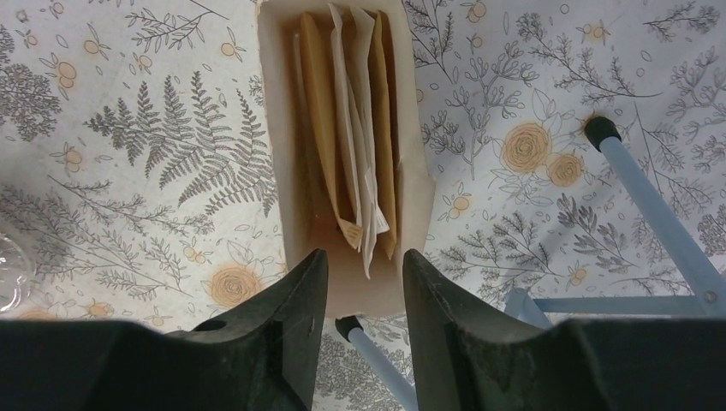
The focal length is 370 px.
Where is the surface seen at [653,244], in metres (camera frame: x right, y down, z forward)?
(0.260, 0.031, 0.332)

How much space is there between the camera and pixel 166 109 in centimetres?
26.0

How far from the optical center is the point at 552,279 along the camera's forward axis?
33.8 centimetres

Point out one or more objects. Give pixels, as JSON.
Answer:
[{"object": "box", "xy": [276, 145]}]

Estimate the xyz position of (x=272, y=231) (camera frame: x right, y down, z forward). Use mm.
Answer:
(-76, 18, 300)

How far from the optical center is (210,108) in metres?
0.262

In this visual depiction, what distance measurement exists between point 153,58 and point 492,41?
0.234 meters

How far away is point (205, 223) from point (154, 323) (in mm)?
110

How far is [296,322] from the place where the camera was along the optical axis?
86mm

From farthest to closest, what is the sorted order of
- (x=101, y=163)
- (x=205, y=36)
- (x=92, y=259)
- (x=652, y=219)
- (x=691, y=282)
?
(x=92, y=259)
(x=101, y=163)
(x=205, y=36)
(x=652, y=219)
(x=691, y=282)

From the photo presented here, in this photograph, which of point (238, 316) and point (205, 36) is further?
point (205, 36)

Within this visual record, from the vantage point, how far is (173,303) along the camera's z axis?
31.7 centimetres

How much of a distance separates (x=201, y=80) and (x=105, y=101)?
69 mm

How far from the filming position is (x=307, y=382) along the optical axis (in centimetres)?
10.0

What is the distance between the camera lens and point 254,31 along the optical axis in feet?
0.809

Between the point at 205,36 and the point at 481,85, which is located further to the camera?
the point at 481,85

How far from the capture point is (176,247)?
29.9 cm

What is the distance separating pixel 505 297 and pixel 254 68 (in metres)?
0.285
